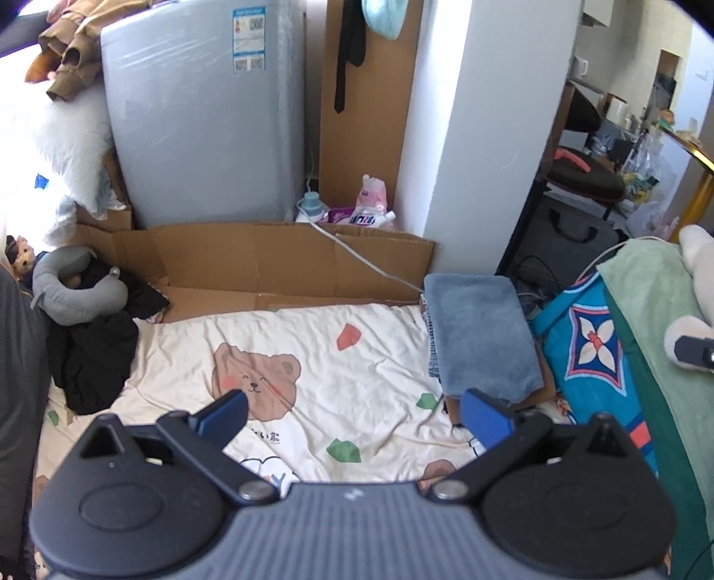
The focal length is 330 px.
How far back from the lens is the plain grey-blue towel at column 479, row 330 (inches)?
26.3

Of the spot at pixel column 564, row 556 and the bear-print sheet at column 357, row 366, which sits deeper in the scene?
bear-print sheet at column 357, row 366

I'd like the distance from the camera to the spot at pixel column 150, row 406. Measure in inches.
24.9

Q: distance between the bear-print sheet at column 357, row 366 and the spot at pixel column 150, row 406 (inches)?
19.1

